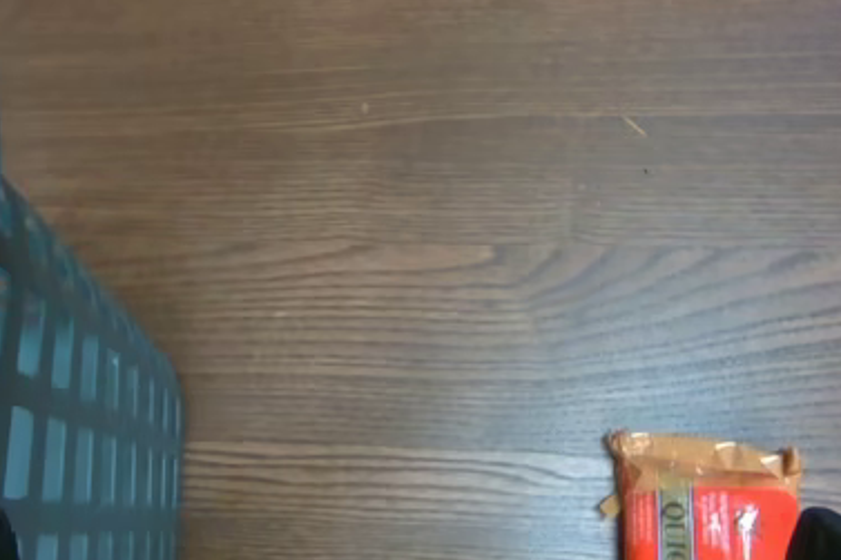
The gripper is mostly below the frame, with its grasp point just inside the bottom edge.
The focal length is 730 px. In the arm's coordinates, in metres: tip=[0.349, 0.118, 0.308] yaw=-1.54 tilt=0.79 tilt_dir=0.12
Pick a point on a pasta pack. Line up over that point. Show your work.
Pasta pack: at (706, 489)
Where the gripper would land: (434, 545)
Error right in the image ≈ 0.135 m
Error up in the image ≈ 0.028 m
Image right, in the arm's axes = (cos(yaw), sin(yaw)) = (cos(-1.54), sin(-1.54)) = (0.031, -1.000)
Image up, in the arm's axes = (-sin(yaw), cos(yaw)) = (1.000, 0.031)
Move = error right * image right + error up * image up = 0.135 * (0.031, -1.000) + 0.028 * (1.000, 0.031) = (0.032, -0.134) m
Target = tip + move = (0.349, 0.118) + (0.032, -0.134) = (0.381, -0.016) m
Distance to move = sqrt(0.032^2 + (-0.134)^2) = 0.138 m
Lined up to begin with (within 0.02 m)? 0.138 >= 0.02, so no
